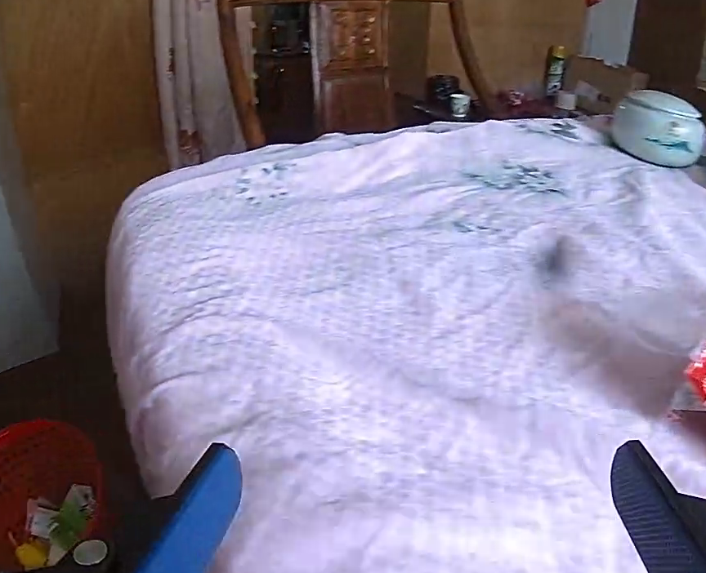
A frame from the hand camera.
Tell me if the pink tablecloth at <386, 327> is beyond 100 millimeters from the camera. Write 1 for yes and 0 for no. 1
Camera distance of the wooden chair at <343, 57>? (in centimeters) 96.0 centimeters.
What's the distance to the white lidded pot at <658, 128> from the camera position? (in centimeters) 54.2 centimeters.
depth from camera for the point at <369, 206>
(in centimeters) 43.0 centimeters.
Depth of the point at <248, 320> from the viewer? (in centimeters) 29.1 centimeters.
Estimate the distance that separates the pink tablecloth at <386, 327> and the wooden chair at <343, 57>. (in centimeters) 82.8 centimeters.
